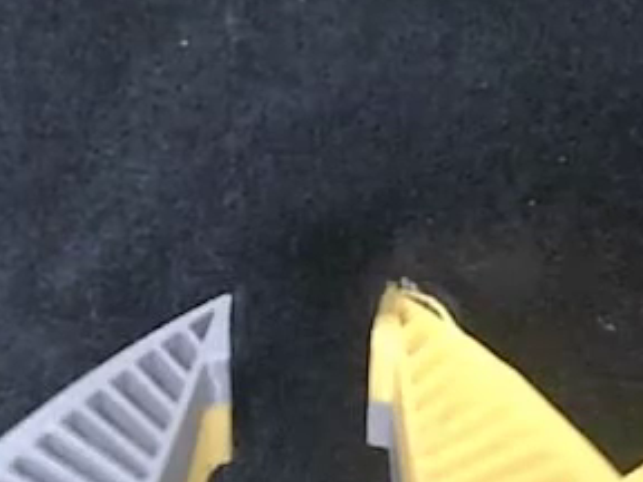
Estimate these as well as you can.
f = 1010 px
Quick one: depth of the spot at pixel 30,197?
A. 306 millimeters
B. 145 millimeters
C. 644 millimeters
Answer:
B
Quick one: depth of the spot at pixel 72,358?
A. 74 millimeters
B. 150 millimeters
Answer:
B
Quick one: depth of the spot at pixel 148,275?
A. 147 millimeters
B. 78 millimeters
C. 275 millimeters
Answer:
A
Quick one: depth of the spot at pixel 369,213?
A. 144 millimeters
B. 209 millimeters
Answer:
A
Quick one: depth of the spot at pixel 409,364?
A. 121 millimeters
B. 234 millimeters
Answer:
A
Quick one: depth of the spot at pixel 624,293?
A. 145 millimeters
B. 309 millimeters
Answer:
A
Work out how far the spot at pixel 539,237 is from the camera's viewpoint.
A. 144 millimeters
B. 307 millimeters
C. 67 millimeters
Answer:
A
